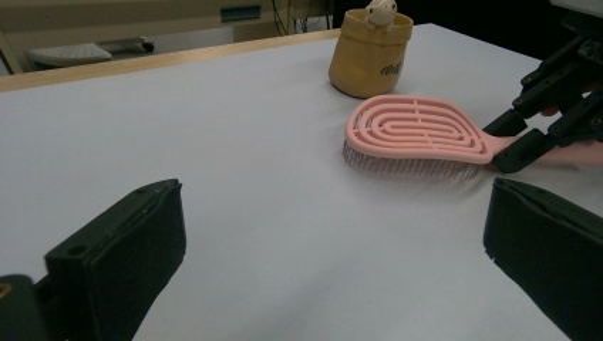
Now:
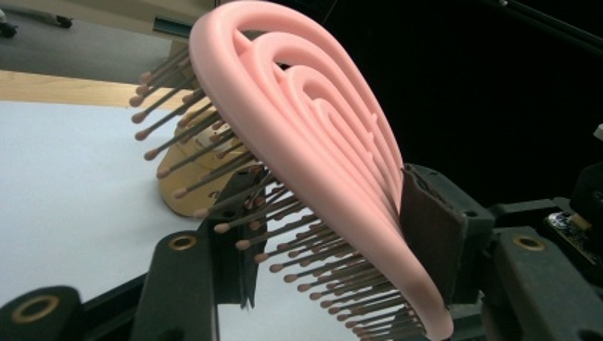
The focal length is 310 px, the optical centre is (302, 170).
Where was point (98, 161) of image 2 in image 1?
[283, 79]
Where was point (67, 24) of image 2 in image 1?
[151, 48]
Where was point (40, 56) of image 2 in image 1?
hidden
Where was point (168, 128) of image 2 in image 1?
[309, 54]
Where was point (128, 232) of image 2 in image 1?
[333, 111]
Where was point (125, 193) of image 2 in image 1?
[314, 93]
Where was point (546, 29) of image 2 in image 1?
out of view
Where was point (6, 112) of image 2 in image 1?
[211, 65]
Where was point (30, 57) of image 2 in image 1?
hidden
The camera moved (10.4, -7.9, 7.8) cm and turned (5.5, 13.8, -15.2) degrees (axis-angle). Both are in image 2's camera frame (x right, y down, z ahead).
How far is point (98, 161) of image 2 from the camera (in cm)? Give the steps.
Match in image 1: (283, 79)
Lens distortion: small
Corrected for the turn = (283, 79) rotated by (-5.5, -13.8, 15.2) degrees = (229, 96)
Parallax in x = 229 − 98 = 131 px
Pixels from centre = 229 − 302 = -73 px
Depth = (focal length × move right − pixels from centre × move ahead) / parallax = (310 × 10.4 − (-73) × 7.8) / 131 = (3224 − (-569.4)) / 131 = 3793.4 / 131 = 29.0 cm
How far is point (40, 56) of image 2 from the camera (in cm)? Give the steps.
Match in image 1: hidden, so can't triangulate
Depth by eye ≈ 139.2 cm
